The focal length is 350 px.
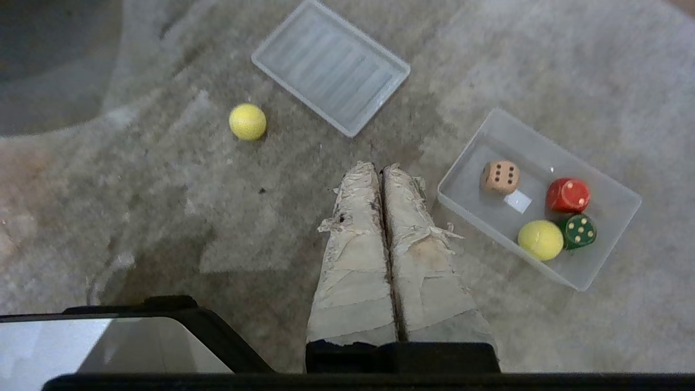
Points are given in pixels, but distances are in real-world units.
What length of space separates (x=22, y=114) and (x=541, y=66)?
1044 millimetres

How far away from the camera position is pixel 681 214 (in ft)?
1.910

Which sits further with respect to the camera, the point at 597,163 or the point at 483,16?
the point at 483,16

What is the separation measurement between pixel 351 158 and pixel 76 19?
68.5 centimetres

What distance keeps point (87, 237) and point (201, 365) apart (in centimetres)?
46.2

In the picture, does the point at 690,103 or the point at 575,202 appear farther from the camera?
the point at 690,103

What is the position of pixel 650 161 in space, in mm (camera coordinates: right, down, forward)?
(533, -64, 602)

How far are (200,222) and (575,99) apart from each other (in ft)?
2.391

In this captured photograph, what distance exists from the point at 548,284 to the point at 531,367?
5.36 inches

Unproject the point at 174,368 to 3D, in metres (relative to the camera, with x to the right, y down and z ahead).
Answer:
(-0.182, 0.179, 0.363)

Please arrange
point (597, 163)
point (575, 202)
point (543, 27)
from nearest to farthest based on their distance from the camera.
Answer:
1. point (575, 202)
2. point (597, 163)
3. point (543, 27)

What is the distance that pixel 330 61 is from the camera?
681 mm

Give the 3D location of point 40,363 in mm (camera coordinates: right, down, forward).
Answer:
(-327, 177, 370)

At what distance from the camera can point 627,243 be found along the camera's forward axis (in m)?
0.579

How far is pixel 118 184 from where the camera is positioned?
66.9cm

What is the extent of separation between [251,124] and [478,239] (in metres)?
0.443

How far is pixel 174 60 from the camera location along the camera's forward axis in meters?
0.711

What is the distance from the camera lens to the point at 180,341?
1.188ft

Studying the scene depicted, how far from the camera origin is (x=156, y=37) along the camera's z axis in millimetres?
726

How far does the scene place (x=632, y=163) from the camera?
603 millimetres

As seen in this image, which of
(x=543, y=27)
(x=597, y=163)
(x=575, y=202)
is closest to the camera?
(x=575, y=202)

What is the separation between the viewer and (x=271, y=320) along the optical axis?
59.9 cm

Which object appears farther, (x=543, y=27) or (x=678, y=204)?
(x=543, y=27)
